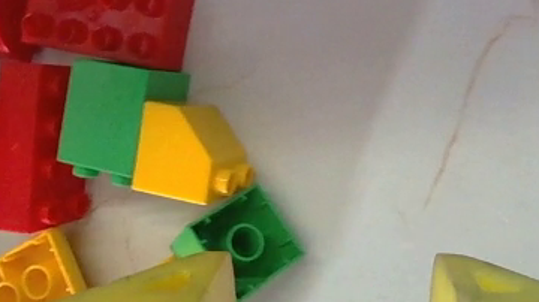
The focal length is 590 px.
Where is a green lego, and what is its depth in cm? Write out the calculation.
Pixel: (243, 239)
Edge pixels: (211, 212), (263, 283)
Apparent size = sqrt((263 - 211)^2 + (283 - 212)^2) = 88 px
True size ≈ 3.1 cm
Distance = focal length * true size / apparent size = 590 * 3.1 / 88 = 20.8 cm
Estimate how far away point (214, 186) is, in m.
0.201
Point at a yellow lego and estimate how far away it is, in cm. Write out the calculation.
Pixel: (186, 151)
Edge pixels: (140, 144), (248, 162)
Apparent size = sqrt((248 - 140)^2 + (162 - 144)^2) = 109 px
True size ≈ 4.0 cm
Distance = focal length * true size / apparent size = 590 * 4.0 / 109 = 21.7 cm
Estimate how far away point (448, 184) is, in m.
0.208
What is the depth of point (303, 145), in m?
0.222
